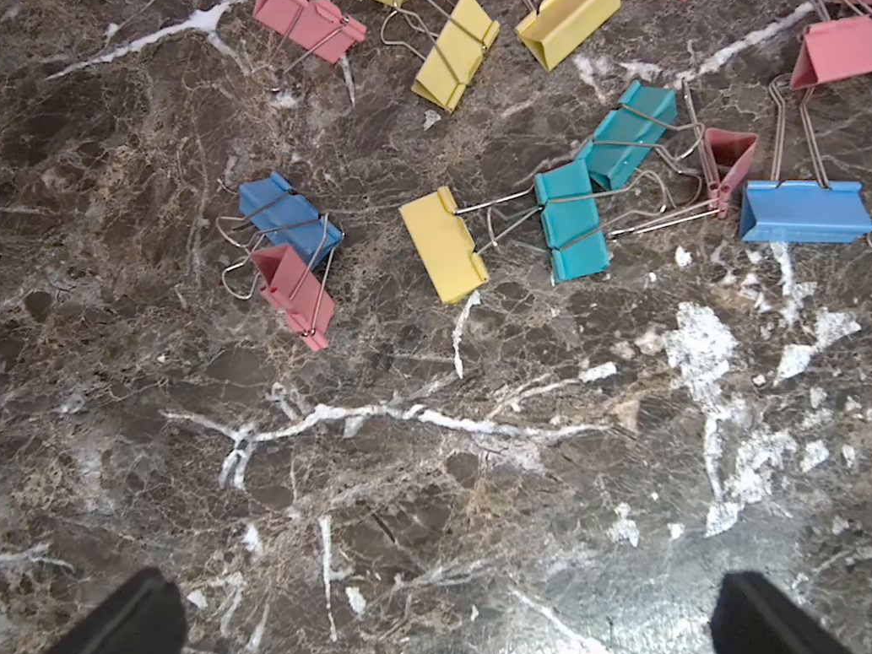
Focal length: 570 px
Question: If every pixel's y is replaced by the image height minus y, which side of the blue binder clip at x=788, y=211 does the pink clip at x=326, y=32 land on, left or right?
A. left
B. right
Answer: A.

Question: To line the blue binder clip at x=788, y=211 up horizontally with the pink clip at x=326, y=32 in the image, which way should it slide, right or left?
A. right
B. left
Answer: B.

